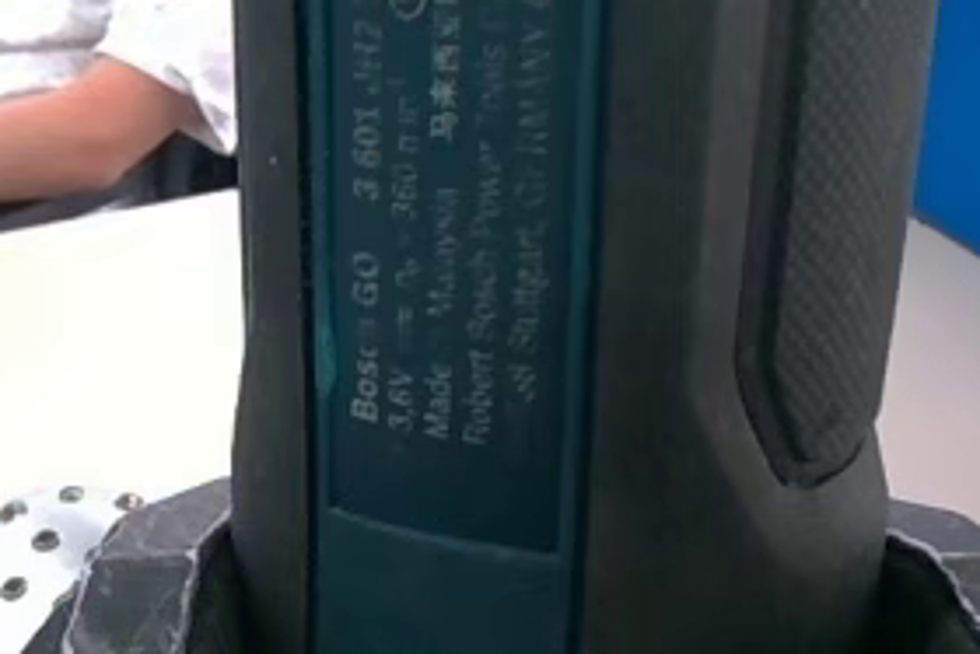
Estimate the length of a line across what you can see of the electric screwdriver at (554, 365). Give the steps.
Physical size ≈ 3.1 cm
Endpoints: (246, 365), (883, 365)
Apparent size = 883 - 246 = 637 px
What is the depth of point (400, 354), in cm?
6.4
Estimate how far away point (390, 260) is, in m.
0.063
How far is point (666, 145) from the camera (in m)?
0.059
